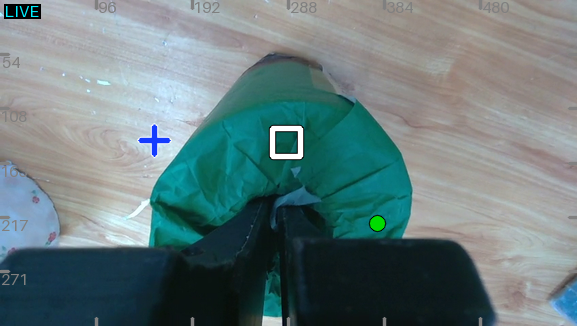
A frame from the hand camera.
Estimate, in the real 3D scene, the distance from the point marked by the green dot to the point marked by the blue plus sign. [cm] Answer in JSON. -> {"value_cm": 18.0}
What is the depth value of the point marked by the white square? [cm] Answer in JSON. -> {"value_cm": 10.7}
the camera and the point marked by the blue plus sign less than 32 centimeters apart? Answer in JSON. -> {"value": true}
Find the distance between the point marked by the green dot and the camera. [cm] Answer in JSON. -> {"value_cm": 11.8}
